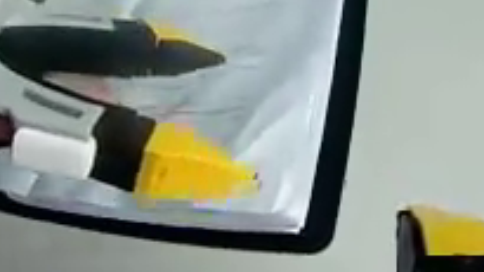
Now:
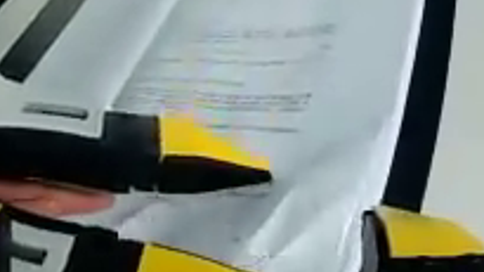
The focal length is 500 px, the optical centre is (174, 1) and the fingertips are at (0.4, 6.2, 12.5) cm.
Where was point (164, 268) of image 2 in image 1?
[169, 136]
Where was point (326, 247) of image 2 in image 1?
[291, 134]
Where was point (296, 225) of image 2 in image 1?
[266, 121]
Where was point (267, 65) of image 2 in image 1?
[222, 31]
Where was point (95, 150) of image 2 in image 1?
[109, 39]
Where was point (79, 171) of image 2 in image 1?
[96, 59]
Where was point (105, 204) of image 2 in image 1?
[114, 90]
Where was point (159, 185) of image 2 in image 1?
[152, 70]
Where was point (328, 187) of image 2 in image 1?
[286, 99]
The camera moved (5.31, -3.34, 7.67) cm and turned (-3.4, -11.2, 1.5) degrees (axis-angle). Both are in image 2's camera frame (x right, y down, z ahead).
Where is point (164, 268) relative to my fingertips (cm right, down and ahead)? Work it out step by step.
Same point in image 1: (169, 136)
Lens distortion: too large to triangulate
Depth by eye ≈ 14.6 cm
Right of the camera ≈ -0.3 cm
Down from the camera ≈ 8.7 cm
Offset = (right, down, depth) - fingertips = (-0.3, 8.7, 14.6) - (0.4, 6.2, 12.5) = (-0.7, 2.5, 2.1) cm
Would closing now pinch that exact spot? no
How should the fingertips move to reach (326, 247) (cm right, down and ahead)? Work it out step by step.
Same point in image 1: (291, 134)
Lens distortion: too large to triangulate
Depth by eye ≈ 15.1 cm
Right of the camera ≈ 5.2 cm
Down from the camera ≈ 8.4 cm
Offset = (right, down, depth) - fingertips = (5.2, 8.4, 15.1) - (0.4, 6.2, 12.5) = (4.8, 2.2, 2.6) cm
Would closing now pinch that exact spot? no
